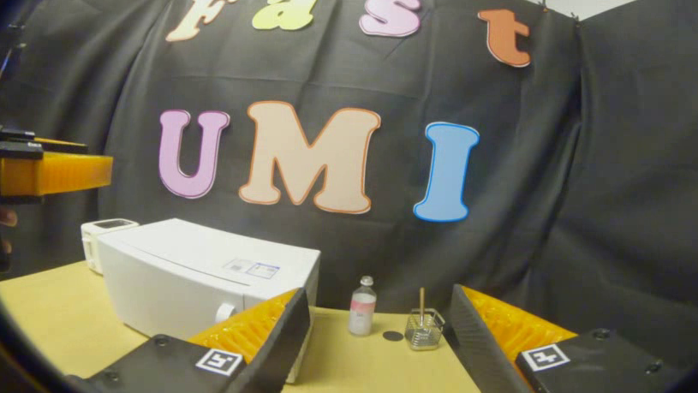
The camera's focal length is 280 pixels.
(1) Please tell me the depth of the spot at (x=502, y=312) as seen from the camera. Measure in mm. Digits only.
Solution: 109
(2) Let me know the depth of the metal basket seen at (x=422, y=329). Measure in mm. Digits only.
Solution: 617
(3) What's the length of the vector from the spot at (x=316, y=27) to the metal basket seen at (x=422, y=329)? Measure in mm. Digits only.
Solution: 1036
